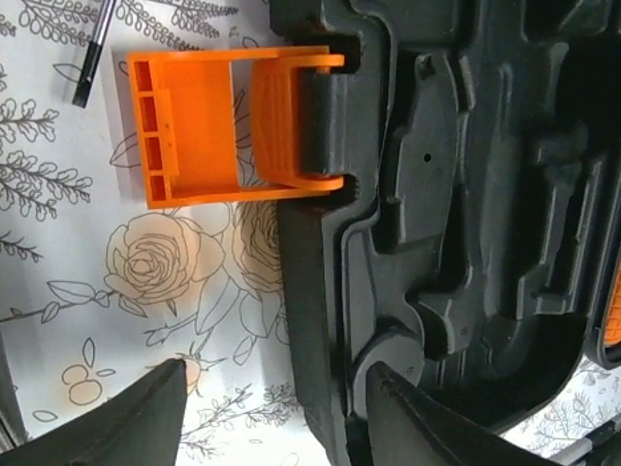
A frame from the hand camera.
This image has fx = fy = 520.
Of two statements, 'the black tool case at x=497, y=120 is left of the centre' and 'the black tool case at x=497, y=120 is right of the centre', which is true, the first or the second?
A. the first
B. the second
B. the second
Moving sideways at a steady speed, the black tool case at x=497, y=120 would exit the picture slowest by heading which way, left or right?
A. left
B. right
A. left
